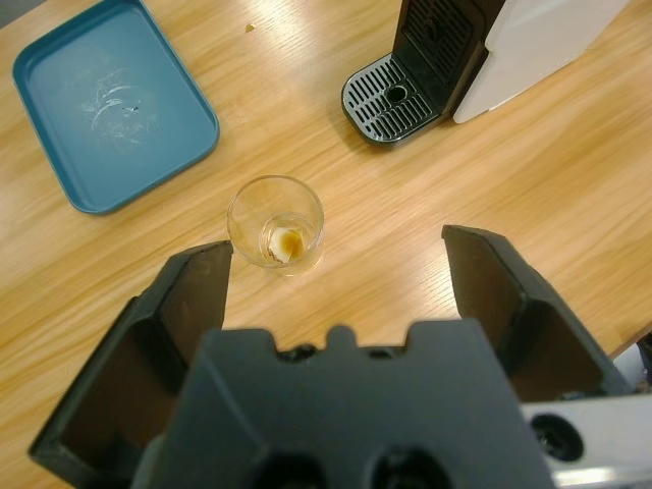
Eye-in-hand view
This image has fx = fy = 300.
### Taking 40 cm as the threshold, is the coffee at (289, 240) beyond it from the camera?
No

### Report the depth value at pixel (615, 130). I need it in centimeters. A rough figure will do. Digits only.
32

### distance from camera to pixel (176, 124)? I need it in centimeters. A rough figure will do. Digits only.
32

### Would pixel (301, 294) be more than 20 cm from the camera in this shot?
Yes

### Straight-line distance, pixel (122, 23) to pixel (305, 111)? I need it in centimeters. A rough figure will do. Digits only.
24

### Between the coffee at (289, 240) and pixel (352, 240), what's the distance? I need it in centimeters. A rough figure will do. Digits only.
6

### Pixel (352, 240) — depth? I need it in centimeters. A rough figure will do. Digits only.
30

